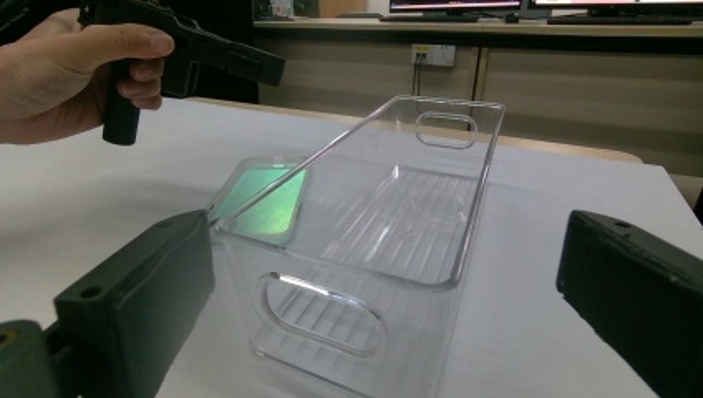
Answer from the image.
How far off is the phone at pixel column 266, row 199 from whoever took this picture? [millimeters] 173 mm.
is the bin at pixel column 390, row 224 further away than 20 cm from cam Yes.
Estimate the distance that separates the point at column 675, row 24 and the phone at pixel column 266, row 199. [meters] 1.622 m.
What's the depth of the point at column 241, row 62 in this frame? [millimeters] 267 mm.
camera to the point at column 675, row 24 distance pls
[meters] 1.190 m.
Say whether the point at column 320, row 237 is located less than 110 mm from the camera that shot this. No.
